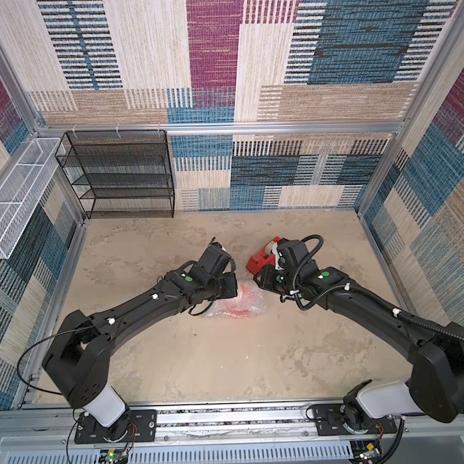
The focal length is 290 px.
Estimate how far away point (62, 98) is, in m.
0.884
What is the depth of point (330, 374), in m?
0.829
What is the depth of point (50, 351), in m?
0.469
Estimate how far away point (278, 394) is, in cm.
79.7
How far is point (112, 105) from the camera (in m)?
0.905
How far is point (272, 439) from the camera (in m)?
0.735
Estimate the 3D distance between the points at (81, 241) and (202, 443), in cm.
83.4
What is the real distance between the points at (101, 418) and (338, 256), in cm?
90.8
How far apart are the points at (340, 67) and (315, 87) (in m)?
0.079
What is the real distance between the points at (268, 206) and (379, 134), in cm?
47.1
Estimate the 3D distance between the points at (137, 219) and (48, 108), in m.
0.485
